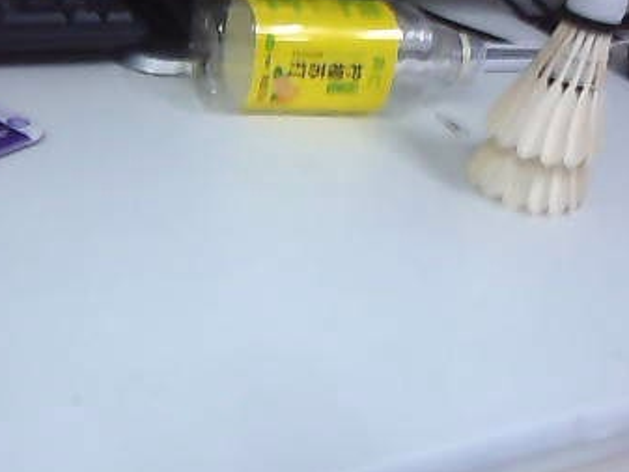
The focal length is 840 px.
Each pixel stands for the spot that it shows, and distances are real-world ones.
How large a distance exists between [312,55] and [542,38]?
0.975ft

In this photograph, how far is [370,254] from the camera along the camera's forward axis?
37.7cm

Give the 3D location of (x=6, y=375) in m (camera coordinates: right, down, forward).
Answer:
(-0.100, 0.046, 0.270)

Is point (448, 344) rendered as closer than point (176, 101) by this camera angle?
Yes

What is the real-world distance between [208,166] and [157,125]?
46mm

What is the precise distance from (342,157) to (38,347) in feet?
0.703

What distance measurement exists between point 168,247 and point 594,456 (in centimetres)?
19.7

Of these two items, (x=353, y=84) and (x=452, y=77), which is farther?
(x=452, y=77)

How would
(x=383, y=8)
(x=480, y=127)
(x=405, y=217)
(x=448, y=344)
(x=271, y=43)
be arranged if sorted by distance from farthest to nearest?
(x=480, y=127)
(x=383, y=8)
(x=271, y=43)
(x=405, y=217)
(x=448, y=344)

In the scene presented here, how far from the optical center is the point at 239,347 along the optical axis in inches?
12.06

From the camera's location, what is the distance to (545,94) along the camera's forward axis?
0.418 metres

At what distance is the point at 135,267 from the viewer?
33.4cm

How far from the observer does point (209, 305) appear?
324mm

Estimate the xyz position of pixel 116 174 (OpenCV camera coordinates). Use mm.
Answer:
(-92, -29, 392)

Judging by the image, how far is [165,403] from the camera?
10.81 inches

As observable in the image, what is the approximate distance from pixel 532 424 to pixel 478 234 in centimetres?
12.6

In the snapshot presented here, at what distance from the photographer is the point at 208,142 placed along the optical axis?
0.436 meters

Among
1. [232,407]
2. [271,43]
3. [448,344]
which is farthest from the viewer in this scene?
[271,43]

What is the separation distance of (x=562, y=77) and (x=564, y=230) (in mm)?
75

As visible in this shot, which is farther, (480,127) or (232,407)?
(480,127)

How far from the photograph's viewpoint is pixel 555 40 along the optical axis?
0.420m

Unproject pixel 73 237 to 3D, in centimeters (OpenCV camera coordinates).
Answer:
(-9.9, 0.1, 34.3)

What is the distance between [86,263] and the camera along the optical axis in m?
0.330
